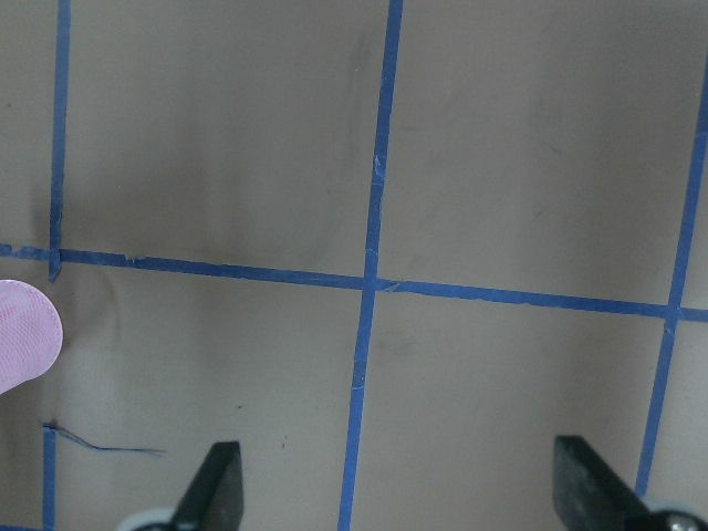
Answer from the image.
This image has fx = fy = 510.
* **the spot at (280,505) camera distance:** 42.6 cm
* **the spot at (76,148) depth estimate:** 39.2 cm
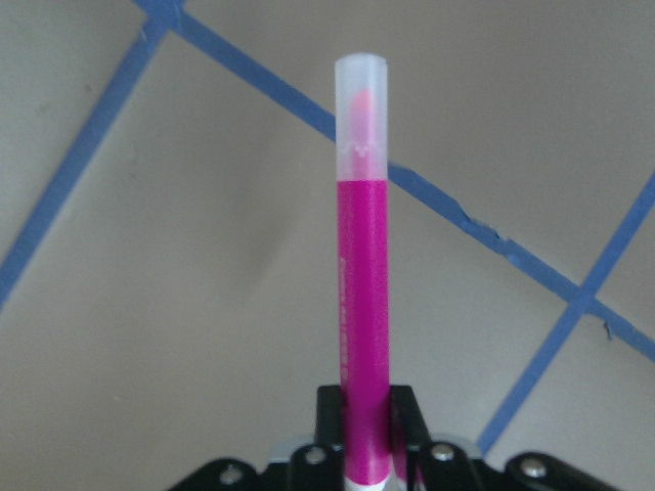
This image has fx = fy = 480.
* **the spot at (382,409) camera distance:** 14.3 cm
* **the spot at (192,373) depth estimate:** 23.0 cm
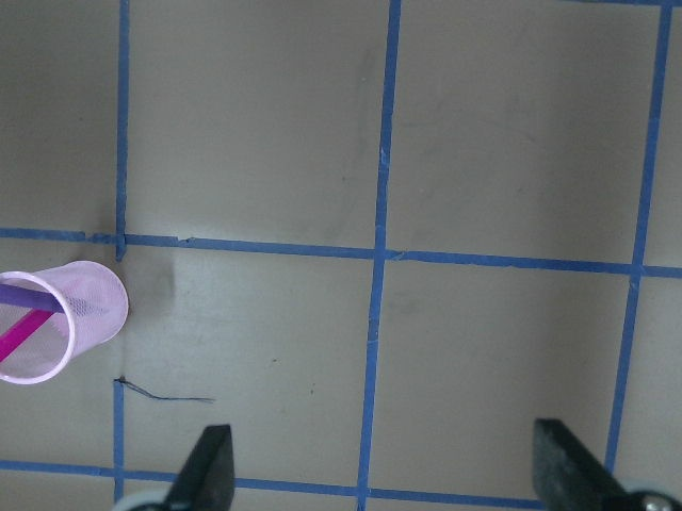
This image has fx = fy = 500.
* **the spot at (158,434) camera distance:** 49.5 cm
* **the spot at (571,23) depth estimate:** 43.6 cm
